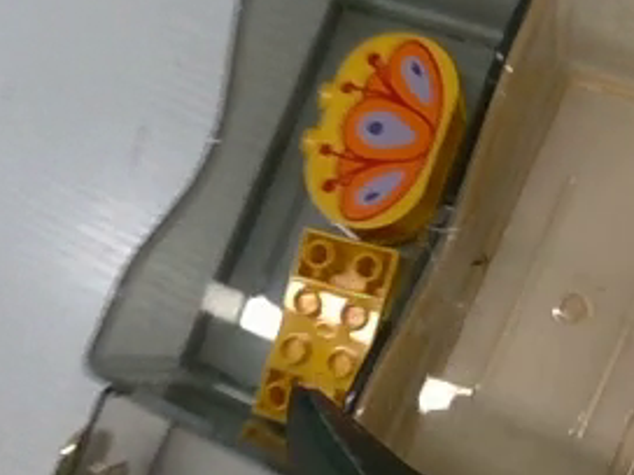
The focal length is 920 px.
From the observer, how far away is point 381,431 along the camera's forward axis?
27.6 centimetres

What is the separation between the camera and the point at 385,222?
0.943 feet

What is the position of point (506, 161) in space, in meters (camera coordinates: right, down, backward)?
(0.060, -0.024, -0.310)

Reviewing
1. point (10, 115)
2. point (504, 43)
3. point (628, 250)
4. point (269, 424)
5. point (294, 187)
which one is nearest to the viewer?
point (504, 43)

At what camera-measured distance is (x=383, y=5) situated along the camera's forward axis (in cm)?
33.2

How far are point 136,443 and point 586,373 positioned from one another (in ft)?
0.48

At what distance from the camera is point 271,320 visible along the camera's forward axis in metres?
0.33

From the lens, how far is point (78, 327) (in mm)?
341

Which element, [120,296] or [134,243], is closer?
[120,296]

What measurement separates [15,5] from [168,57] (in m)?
0.07

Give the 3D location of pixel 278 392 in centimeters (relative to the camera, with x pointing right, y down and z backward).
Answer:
(-1.3, 5.0, -29.7)

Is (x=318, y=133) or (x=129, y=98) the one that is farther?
(x=129, y=98)

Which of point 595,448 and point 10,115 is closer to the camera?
point 595,448

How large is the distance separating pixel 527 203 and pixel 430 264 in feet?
0.19

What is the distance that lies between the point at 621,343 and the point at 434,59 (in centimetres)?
10.6

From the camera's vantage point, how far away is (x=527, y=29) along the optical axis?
258mm

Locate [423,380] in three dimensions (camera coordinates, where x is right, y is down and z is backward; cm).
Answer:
(3.4, 4.8, -31.1)

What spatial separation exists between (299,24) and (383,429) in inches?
5.46

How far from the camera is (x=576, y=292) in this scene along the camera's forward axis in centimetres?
30.7

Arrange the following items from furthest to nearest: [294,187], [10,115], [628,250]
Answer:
[10,115], [294,187], [628,250]

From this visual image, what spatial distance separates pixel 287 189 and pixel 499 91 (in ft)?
0.31

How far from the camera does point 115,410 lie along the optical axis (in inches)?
11.10

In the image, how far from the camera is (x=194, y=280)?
31.4cm
